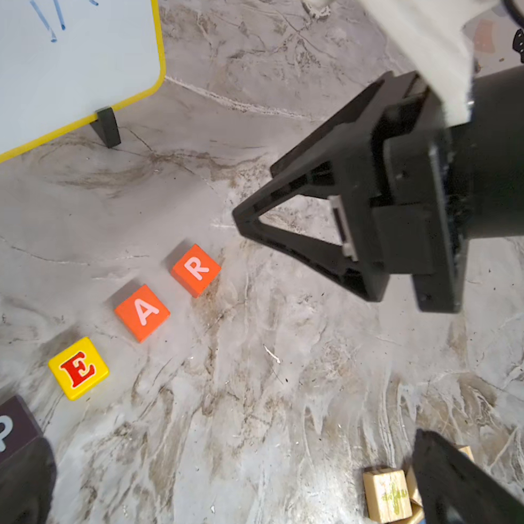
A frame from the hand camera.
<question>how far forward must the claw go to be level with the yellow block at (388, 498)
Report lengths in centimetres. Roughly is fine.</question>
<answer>Projected onto the approach axis, the distance from the fingertips to the yellow block at (388, 498) comes to 10 centimeters.</answer>
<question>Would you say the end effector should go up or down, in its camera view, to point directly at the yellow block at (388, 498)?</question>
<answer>In this camera frame, the fingers aim at the yellow block at (388, 498) once they move down.</answer>
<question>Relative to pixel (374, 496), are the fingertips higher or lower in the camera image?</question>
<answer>The fingertips are higher in the camera image.</answer>
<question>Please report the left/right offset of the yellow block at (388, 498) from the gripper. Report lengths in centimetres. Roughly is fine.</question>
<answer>In the left-right direction, the yellow block at (388, 498) is displaced from the claw by 11 centimeters to the right.</answer>
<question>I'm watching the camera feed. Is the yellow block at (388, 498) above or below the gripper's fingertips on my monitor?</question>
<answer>In the picture, the yellow block at (388, 498) is below the gripper's fingertips.</answer>
